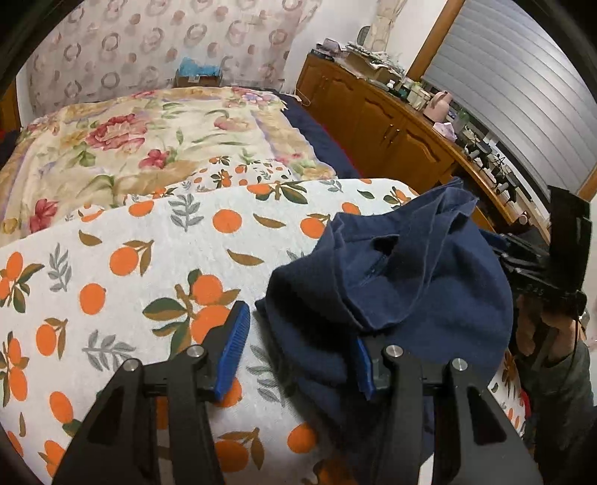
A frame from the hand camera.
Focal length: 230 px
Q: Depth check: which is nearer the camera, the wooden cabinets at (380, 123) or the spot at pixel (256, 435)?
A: The spot at pixel (256, 435), I think.
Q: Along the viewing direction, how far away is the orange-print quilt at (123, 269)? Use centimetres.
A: Around 11.4 cm.
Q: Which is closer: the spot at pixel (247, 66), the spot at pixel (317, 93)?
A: The closer one is the spot at pixel (247, 66).
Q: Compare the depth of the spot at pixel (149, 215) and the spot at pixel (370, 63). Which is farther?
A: The more distant is the spot at pixel (370, 63).
